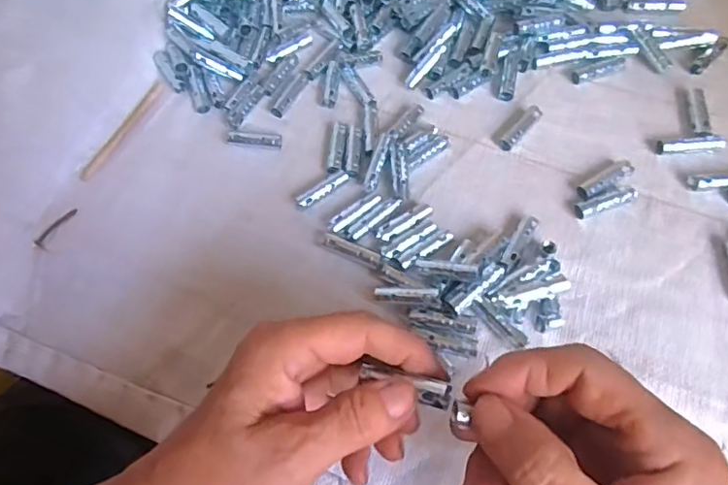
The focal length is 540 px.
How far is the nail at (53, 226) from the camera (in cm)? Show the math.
Edges: (73, 208), (38, 247)
True span ~ 3.6 cm
Apparent span = sqrt((73 - 38)**2 + (247 - 208)**2) = 52 px
Distance from the camera = focal length * true span / apparent span = 540 * 3.6 / 52 = 37.4 cm
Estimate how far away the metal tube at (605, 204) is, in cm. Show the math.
Edges: (574, 213), (636, 190)
True span ~ 4.3 cm
Apparent span = sqrt((636 - 574)**2 + (213 - 190)**2) = 66 px
Distance from the camera = focal length * true span / apparent span = 540 * 4.3 / 66 = 35.2 cm
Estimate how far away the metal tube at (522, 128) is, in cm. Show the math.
Edges: (538, 107), (501, 149)
True span ~ 3.9 cm
Apparent span = sqrt((538 - 501)**2 + (149 - 107)**2) = 56 px
Distance from the camera = focal length * true span / apparent span = 540 * 3.9 / 56 = 37.6 cm
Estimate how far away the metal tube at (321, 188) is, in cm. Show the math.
Edges: (296, 206), (347, 172)
True span ~ 4.1 cm
Apparent span = sqrt((347 - 296)**2 + (206 - 172)**2) = 61 px
Distance from the camera = focal length * true span / apparent span = 540 * 4.1 / 61 = 36.3 cm
